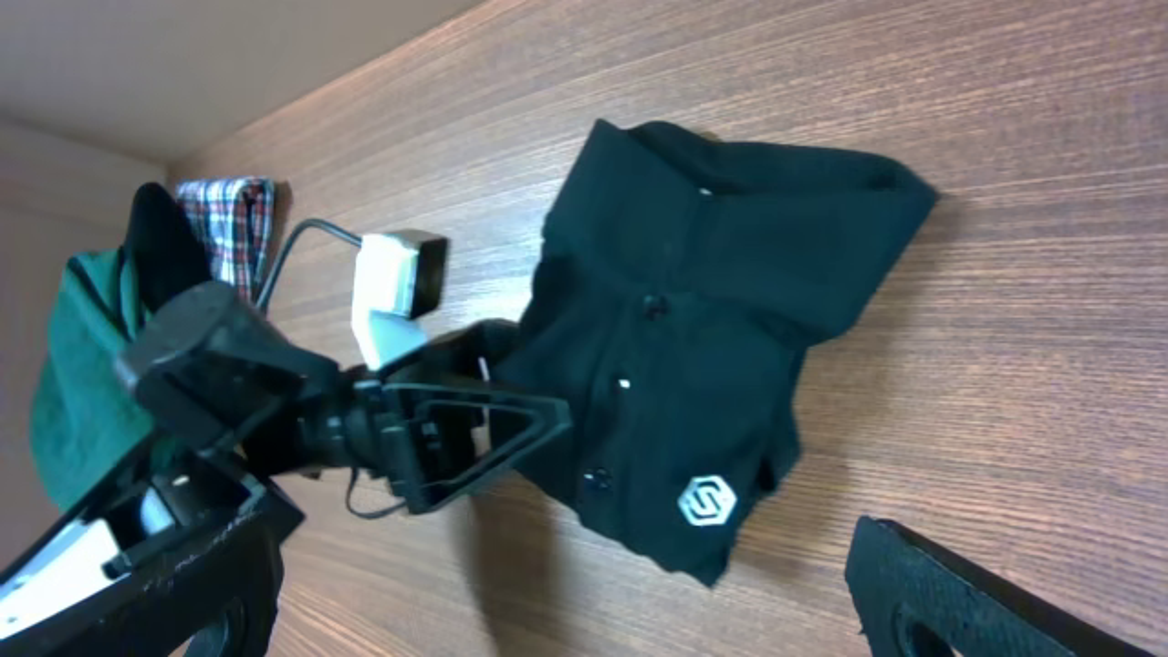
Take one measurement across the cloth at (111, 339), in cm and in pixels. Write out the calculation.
Physical span ≈ 34.7 cm
Edges: (51, 499), (167, 194)
Span in pixels = √((167 − 51)² + (499 − 194)²) = 326 px
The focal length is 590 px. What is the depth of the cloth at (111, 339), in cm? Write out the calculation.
Depth = focal length × physical span ÷ span in pixels = 590 × 34.7 ÷ 326 = 62.8 cm
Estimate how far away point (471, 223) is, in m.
0.452
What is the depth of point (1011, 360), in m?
0.241
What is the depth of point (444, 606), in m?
0.422
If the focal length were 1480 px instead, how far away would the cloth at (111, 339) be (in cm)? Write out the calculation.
Depth = focal length × physical span ÷ span in pixels = 1480 × 34.7 ÷ 326 = 157.5 cm
